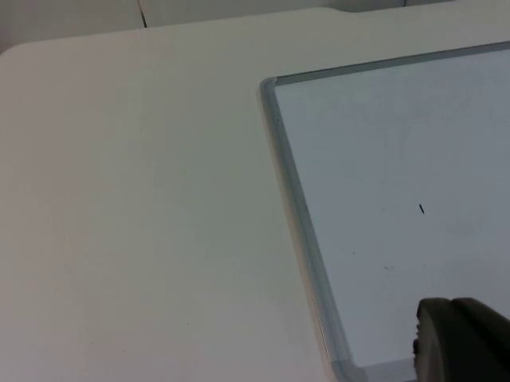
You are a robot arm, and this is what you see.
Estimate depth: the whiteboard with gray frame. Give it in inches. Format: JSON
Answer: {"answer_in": 19.6}
